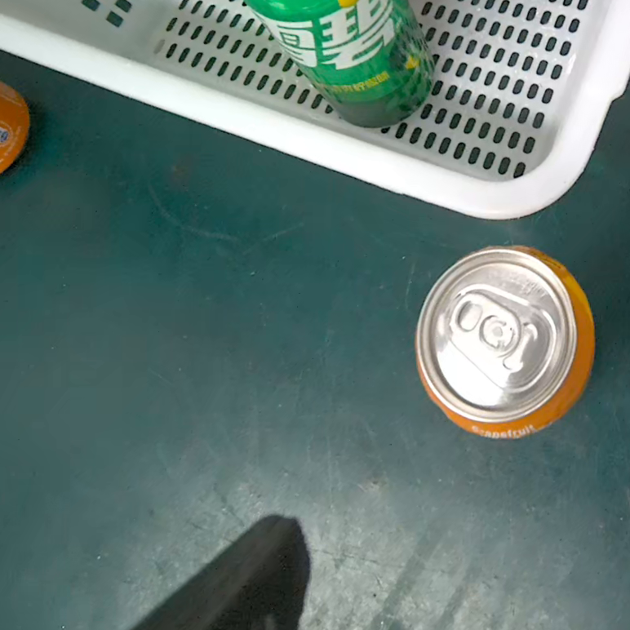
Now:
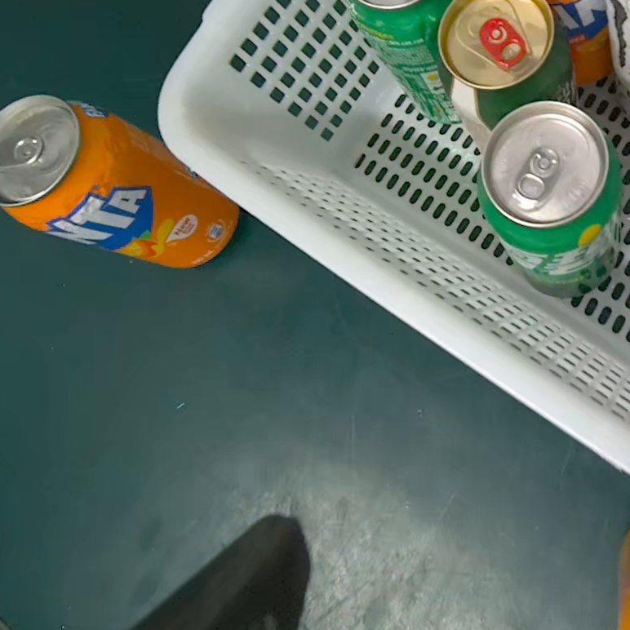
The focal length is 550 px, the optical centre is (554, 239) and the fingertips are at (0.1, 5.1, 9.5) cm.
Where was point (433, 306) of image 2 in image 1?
[232, 103]
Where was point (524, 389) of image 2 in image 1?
[332, 156]
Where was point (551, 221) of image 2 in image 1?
out of view
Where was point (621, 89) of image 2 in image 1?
out of view
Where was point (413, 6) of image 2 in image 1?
out of view
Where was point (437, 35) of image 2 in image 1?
out of view
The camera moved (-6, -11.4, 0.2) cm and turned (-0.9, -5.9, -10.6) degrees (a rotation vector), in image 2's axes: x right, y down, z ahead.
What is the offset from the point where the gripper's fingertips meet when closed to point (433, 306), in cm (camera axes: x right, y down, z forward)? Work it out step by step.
Same point in image 1: (232, 103)
Lens distortion: small
Without the rotation = (232, 103) rotated by (0.9, 5.9, 10.6) degrees = (332, 51)
Parallax in y = 51 - 306 = -255 px
Pixels from centre = 51 - 239 = -188 px
Depth = (focal length * move down - pixels from centre * move ahead) / parallax = (550 * (-11.4) - (-188) * 0.2) / (-255) = (-6270 - (-37.6)) / (-255) = -6232.4 / (-255) = 24.4 cm
Right of the camera ≈ -5.4 cm
Down from the camera ≈ 2.8 cm
Offset = (right, down, depth) - fingertips = (-5.4, 2.8, 24.4) - (0.1, 5.1, 9.5) = (-5.5, -2.3, 14.9) cm
Between the fingers? no
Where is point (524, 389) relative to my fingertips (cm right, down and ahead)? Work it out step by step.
Same point in image 1: (332, 156)
Lens distortion: small
Without the rotation = (332, 156) rotated by (0.9, 5.9, 10.6) degrees = (414, 117)
Parallax in y = 117 - 389 = -272 px
Pixels from centre = 117 - 239 = -122 px
Depth = (focal length * move down - pixels from centre * move ahead) / parallax = (550 * (-11.4) - (-122) * 0.2) / (-272) = (-6270 - (-24.4)) / (-272) = -6245.6 / (-272) = 23.0 cm
Right of the camera ≈ -1.3 cm
Down from the camera ≈ 5.8 cm
Offset = (right, down, depth) - fingertips = (-1.3, 5.8, 23.0) - (0.1, 5.1, 9.5) = (-1.4, 0.7, 13.5) cm
Between the fingers? no
